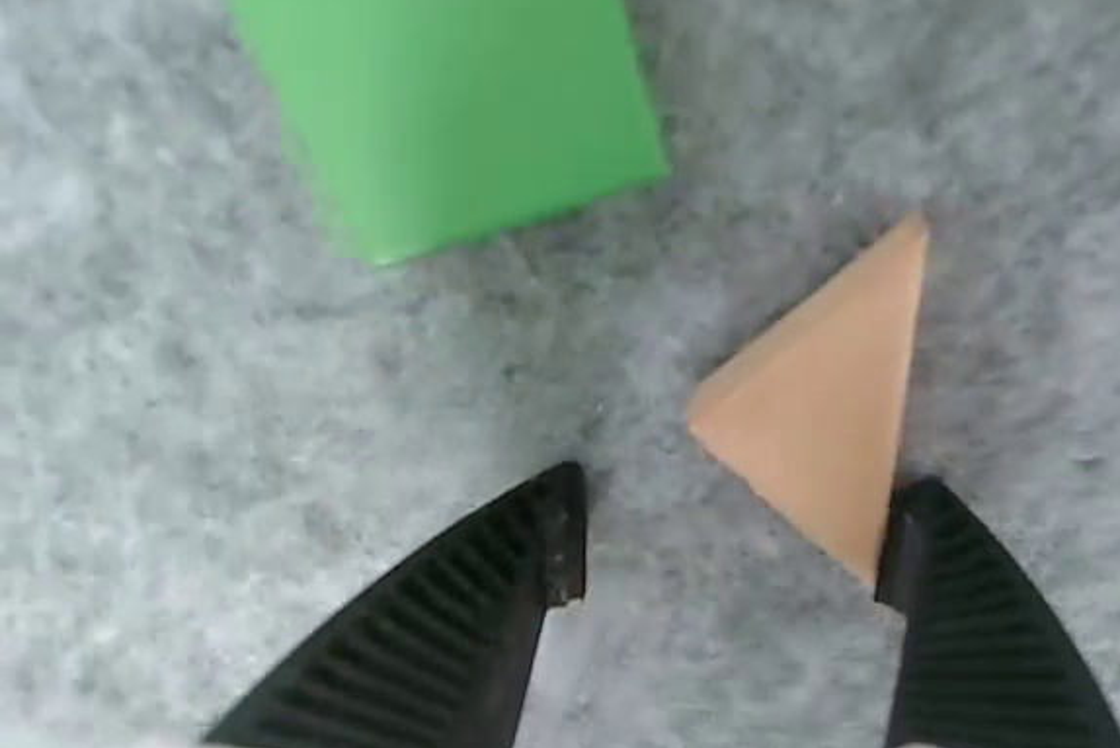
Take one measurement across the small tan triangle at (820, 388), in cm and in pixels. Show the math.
Real size: about 2.4 cm
Opposite edges: (714, 370), (906, 404)
Size in pixels = sqrt((906 - 714)^2 + (404 - 370)^2) = 195 px
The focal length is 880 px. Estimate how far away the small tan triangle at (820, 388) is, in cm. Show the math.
Depth = focal length * real size / size in pixels = 880 * 2.4 / 195 = 10.8 cm
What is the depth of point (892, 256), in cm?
10.0
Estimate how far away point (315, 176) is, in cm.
9.3
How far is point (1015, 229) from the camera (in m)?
0.102
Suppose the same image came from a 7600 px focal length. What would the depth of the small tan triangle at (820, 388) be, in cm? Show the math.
Depth = focal length * real size / size in pixels = 7600 * 2.4 / 195 = 93.5 cm
